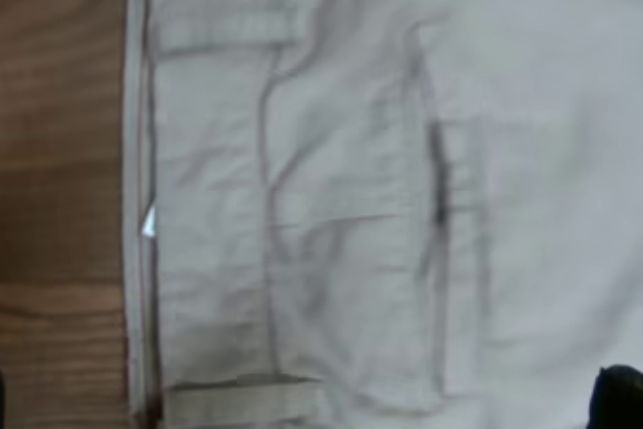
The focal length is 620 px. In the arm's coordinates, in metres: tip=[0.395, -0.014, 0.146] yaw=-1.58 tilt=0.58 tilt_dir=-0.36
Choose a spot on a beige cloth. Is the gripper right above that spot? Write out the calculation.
Beige cloth: at (516, 100)
Spot straight below the gripper: (215, 294)
Gap right in the image ≈ 0.112 m
Gap up in the image ≈ 0.074 m
Image right, in the arm's axes = (cos(yaw), sin(yaw)) = (cos(-1.58), sin(-1.58)) = (-0.009, -1.000)
Image up, in the arm's axes = (-sin(yaw), cos(yaw)) = (1.000, -0.009)
Move = gap right · image right + gap up · image up = 0.112 · (-0.009, -1.000) + 0.074 · (1.000, -0.009) = (0.073, -0.113) m
Goal = tip + move = (0.395, -0.014) + (0.073, -0.113) = (0.468, -0.127) m
Distance to move = √(0.073² + (-0.113)²) = 0.135 m
Lined up (within 0.02 m)? 0.135 ≥ 0.02, so no
